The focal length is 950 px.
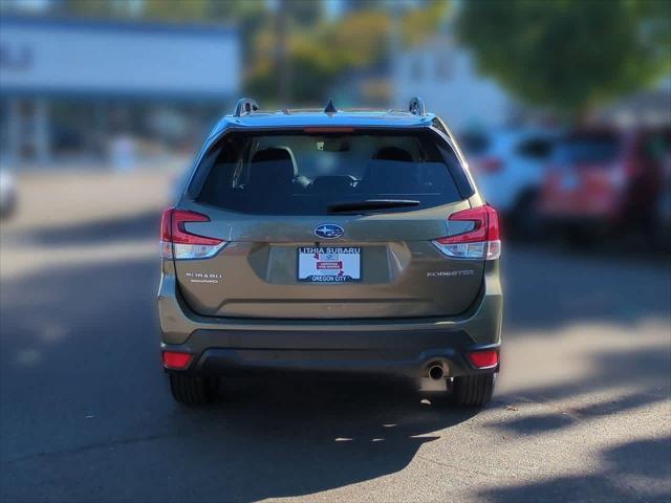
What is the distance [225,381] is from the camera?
268 inches

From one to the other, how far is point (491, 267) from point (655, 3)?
1489 cm

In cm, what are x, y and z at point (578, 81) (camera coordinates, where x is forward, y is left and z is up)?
(2047, -521, 365)

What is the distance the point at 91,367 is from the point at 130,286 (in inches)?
146

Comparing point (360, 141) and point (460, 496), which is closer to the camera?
point (460, 496)

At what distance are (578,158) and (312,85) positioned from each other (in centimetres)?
4900

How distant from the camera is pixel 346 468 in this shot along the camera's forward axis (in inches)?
200

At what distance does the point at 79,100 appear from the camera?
124ft

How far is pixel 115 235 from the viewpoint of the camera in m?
16.5

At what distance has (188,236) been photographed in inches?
209

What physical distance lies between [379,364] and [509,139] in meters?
10.9

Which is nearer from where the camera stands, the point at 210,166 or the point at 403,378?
the point at 210,166

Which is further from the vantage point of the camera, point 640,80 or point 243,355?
point 640,80

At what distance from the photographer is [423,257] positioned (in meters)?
5.21

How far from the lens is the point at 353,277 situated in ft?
17.1

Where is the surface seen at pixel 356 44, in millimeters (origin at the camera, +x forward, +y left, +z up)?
(59688, -1344, 12950)

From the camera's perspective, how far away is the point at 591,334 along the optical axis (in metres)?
8.39

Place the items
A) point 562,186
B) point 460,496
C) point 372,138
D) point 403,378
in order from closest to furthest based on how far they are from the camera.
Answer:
point 460,496
point 372,138
point 403,378
point 562,186

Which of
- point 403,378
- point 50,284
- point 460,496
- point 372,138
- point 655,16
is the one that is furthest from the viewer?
point 655,16

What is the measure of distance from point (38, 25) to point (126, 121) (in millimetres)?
5002

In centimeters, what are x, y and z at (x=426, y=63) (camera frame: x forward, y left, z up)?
(5091, -484, 1004)

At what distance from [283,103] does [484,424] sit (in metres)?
23.2

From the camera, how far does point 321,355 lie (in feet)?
17.0
